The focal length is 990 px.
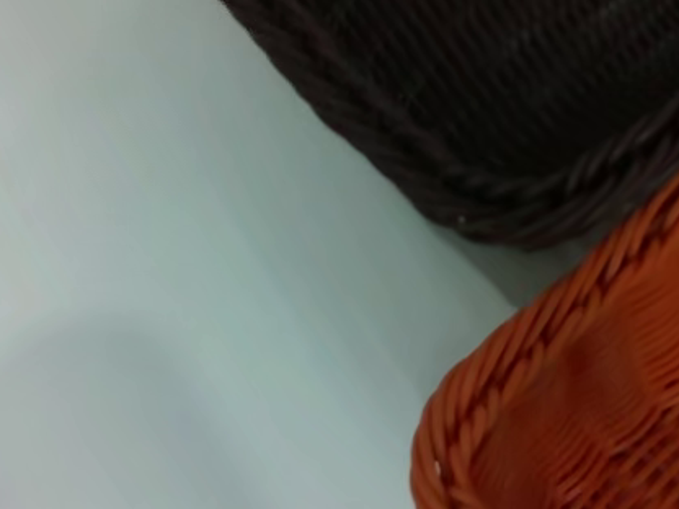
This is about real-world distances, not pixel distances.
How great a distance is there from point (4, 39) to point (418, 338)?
0.196 m

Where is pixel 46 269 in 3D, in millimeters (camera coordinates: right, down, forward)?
(-100, 5, 348)

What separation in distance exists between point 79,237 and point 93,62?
7.0 centimetres

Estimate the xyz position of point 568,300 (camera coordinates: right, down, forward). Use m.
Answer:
(0.052, 0.011, 0.222)

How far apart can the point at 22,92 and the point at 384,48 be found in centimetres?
13.5

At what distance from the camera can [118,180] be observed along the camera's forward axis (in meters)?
0.359

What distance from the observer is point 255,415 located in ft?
1.055

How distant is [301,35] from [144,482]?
0.147 metres

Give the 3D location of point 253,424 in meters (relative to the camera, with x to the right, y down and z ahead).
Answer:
(-0.028, 0.055, 0.320)

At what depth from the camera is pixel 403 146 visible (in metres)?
0.261

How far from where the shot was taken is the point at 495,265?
0.332 metres

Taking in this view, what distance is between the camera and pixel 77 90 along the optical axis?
0.375m

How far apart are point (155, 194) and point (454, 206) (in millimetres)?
142

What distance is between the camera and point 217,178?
355mm

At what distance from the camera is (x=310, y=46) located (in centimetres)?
28.1

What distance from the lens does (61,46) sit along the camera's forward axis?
0.383 metres

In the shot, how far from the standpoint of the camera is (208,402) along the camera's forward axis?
1.065 ft

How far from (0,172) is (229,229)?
3.39 inches
